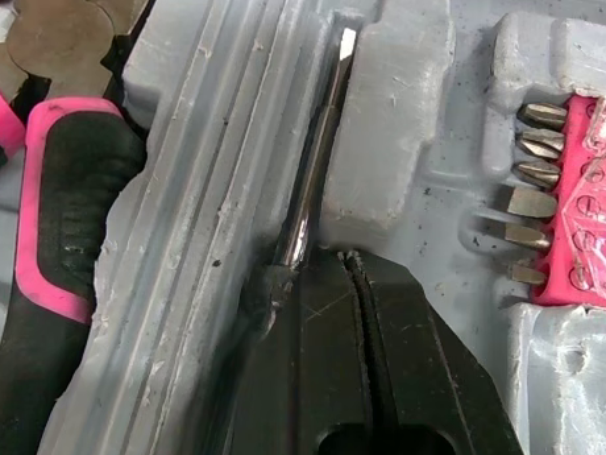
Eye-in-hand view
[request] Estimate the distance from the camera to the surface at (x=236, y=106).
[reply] 104 millimeters
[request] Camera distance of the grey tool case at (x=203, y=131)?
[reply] 102 millimeters
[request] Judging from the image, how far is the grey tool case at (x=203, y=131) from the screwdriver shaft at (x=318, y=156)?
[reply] 23 millimeters
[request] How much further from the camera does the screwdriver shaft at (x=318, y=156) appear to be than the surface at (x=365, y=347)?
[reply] 36 millimeters
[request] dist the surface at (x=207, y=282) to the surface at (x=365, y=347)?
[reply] 34 millimeters
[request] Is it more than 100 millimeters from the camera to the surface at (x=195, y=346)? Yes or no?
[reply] no
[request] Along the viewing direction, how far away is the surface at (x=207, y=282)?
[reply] 91 millimeters
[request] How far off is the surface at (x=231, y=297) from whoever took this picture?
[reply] 92 millimeters
